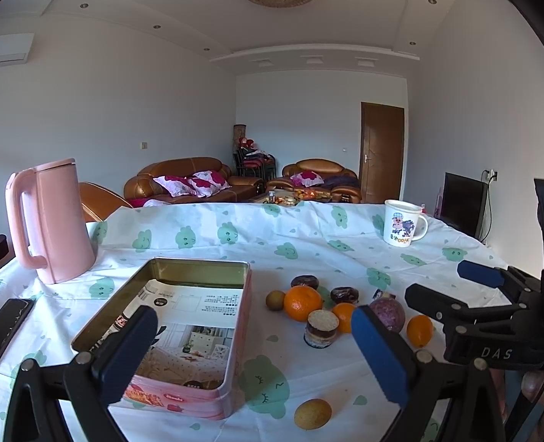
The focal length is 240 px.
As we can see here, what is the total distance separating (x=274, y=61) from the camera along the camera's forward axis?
12.347ft

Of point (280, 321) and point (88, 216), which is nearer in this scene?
point (280, 321)

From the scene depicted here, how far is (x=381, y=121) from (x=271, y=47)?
2.446 metres

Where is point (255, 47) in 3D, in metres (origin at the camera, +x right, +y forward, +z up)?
(-0.206, 3.276, 3.084)

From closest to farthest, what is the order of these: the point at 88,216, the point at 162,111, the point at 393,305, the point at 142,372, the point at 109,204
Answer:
1. the point at 142,372
2. the point at 393,305
3. the point at 88,216
4. the point at 109,204
5. the point at 162,111

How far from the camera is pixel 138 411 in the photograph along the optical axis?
0.122m

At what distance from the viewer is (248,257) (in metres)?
0.423

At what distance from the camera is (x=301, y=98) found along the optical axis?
13.948 ft

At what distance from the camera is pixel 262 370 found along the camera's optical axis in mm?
189

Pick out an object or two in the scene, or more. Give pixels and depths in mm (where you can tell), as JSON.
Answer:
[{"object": "yellowish round fruit", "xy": [312, 414], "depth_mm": 126}, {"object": "pink kettle", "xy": [49, 223]}, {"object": "phone", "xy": [2, 332]}, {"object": "counter", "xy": [336, 231], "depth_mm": 561}, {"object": "pink tin box", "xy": [180, 360], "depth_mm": 189}]

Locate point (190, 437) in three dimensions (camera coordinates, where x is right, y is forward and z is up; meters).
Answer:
(-0.059, 0.111, -0.164)

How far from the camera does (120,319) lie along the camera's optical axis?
0.215m

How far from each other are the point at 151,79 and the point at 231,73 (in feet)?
7.841

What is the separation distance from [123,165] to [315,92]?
3.716 meters

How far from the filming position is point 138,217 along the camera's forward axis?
470 millimetres

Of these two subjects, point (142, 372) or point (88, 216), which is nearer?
point (142, 372)

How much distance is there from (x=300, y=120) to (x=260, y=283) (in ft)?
15.057

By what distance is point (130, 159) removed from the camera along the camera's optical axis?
245.2 cm
